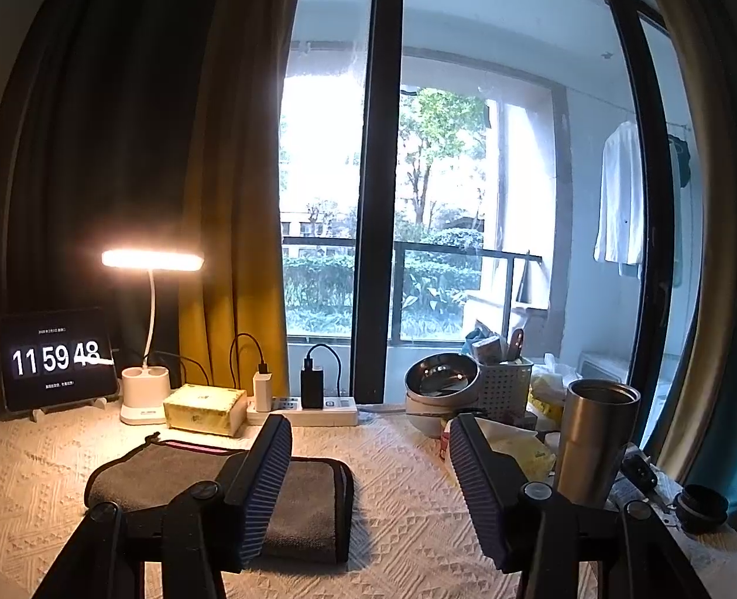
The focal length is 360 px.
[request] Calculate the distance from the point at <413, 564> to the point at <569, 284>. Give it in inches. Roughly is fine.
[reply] 90 inches
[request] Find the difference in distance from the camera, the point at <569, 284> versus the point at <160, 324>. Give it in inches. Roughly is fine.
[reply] 59 inches
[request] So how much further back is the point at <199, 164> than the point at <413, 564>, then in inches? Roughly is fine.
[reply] 11 inches
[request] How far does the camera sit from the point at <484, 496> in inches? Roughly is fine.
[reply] 3 inches
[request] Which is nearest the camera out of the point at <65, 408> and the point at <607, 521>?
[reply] The point at <607, 521>
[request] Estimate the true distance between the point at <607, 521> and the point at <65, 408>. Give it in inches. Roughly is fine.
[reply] 30 inches
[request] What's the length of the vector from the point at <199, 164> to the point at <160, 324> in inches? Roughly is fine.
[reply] 12 inches
